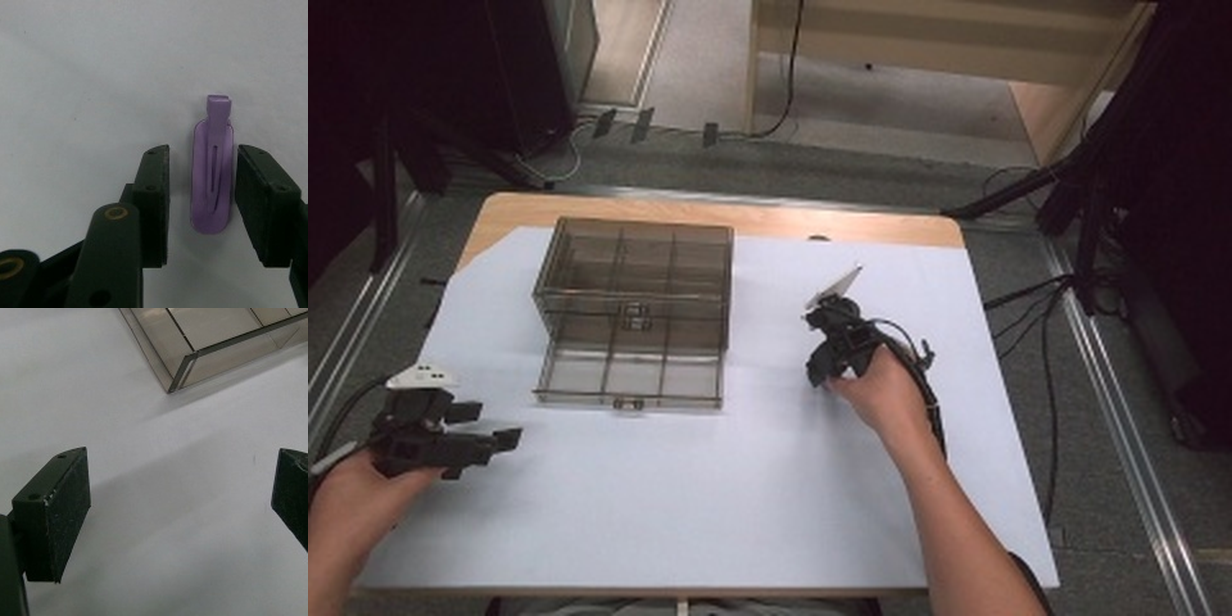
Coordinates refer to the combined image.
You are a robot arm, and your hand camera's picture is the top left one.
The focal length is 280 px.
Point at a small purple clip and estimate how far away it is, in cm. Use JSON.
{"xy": [212, 173], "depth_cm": 9.1}
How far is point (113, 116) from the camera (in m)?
0.110
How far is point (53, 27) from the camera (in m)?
0.108
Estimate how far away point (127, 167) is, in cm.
11.2
